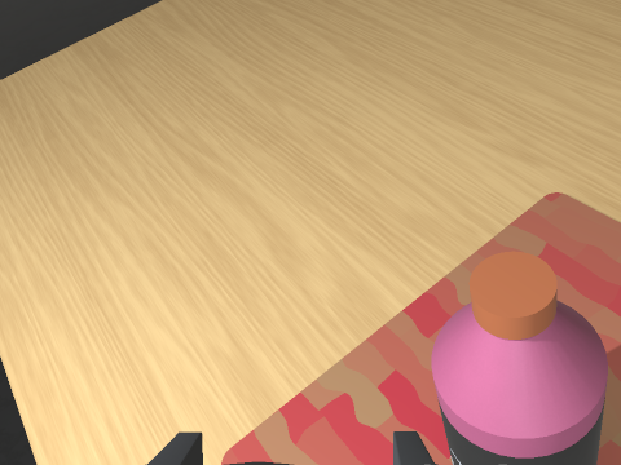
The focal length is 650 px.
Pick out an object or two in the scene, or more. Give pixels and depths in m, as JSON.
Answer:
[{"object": "bottle", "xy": [519, 371], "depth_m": 0.231}]

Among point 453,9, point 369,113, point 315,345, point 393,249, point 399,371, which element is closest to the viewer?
point 399,371

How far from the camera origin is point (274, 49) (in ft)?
2.379

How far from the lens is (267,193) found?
55.4cm

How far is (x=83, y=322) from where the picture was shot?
1.647 feet

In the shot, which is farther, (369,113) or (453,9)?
(453,9)

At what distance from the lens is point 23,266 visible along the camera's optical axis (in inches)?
22.34

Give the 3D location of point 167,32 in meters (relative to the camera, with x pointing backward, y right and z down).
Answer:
(-0.822, -0.177, -0.249)

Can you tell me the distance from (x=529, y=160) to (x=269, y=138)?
9.34 inches

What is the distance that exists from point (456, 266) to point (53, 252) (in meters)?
0.344

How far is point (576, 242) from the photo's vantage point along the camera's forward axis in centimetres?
43.1

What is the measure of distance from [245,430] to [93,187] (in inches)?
12.65

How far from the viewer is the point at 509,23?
0.645 metres

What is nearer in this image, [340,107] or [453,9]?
[340,107]

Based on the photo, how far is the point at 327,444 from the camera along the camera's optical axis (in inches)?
14.82

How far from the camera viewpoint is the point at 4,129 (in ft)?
2.454

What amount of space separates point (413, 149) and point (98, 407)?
31.2cm

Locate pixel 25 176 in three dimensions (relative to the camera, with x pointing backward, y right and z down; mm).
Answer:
(-668, -285, -56)
